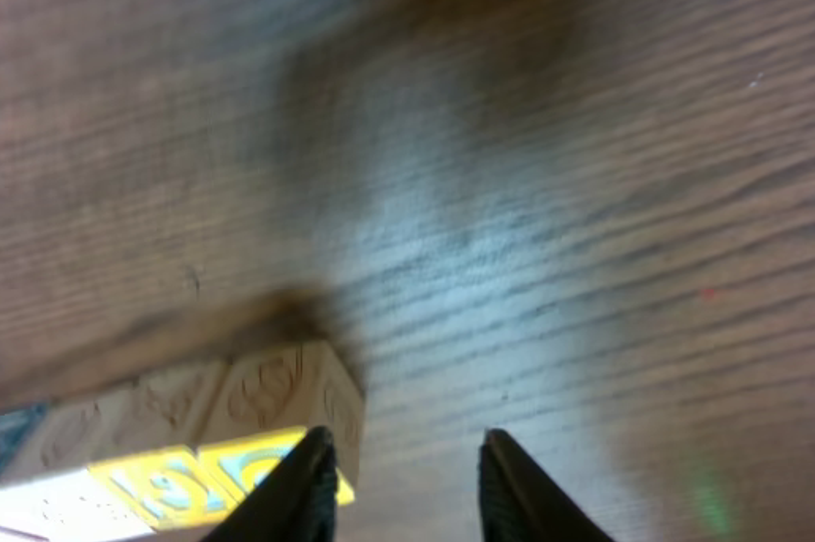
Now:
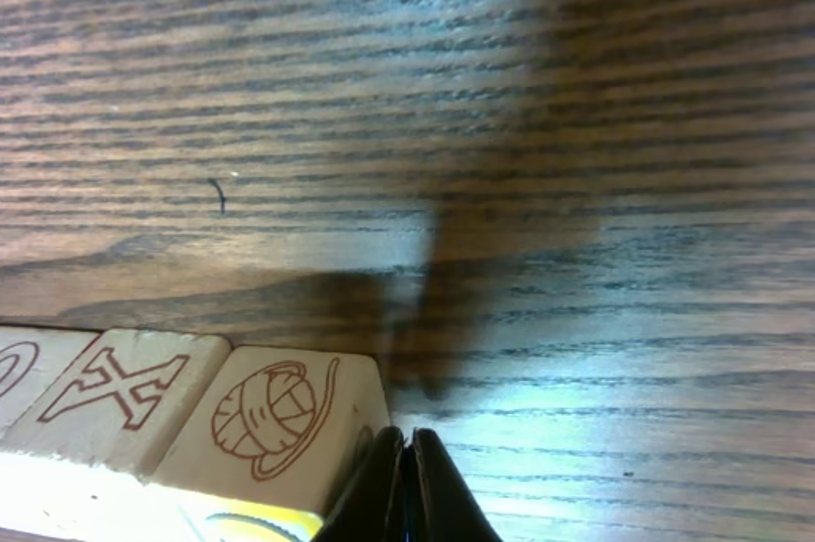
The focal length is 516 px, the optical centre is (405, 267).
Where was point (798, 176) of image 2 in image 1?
[514, 191]
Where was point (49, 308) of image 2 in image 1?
[89, 382]
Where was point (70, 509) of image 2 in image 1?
[137, 510]
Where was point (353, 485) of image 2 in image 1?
on the gripper
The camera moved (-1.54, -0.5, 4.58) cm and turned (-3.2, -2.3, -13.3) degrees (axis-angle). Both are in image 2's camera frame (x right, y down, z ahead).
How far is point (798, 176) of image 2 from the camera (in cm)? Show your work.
Match in image 1: (514, 191)
Lens distortion: small
With the camera's turn undone = (514, 191) rotated by (3.2, 2.3, 13.3) degrees = (555, 191)
Parallax in x = 555 − 798 = -243 px
Pixels from centre = 555 − 405 = 150 px
Depth = (focal length × move right − pixels from centre × move ahead) / parallax = (516 × (-1.54) − 150 × 4.58) / (-243) = (-794.64 − 687) / (-243) = -1481.64 / (-243) = 6.1 cm
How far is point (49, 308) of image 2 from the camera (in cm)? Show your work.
Match in image 1: (89, 382)
Lens distortion: small
With the camera's turn undone = (89, 382) rotated by (3.2, 2.3, 13.3) degrees = (105, 279)
Parallax in x = 105 − 49 = 56 px
Pixels from centre = 105 − 405 = -300 px
Depth = (focal length × move right − pixels from centre × move ahead) / parallax = (516 × (-1.54) − (-300) × 4.58) / 56 = (-794.64 − (-1374)) / 56 = 579.36 / 56 = 10.3 cm
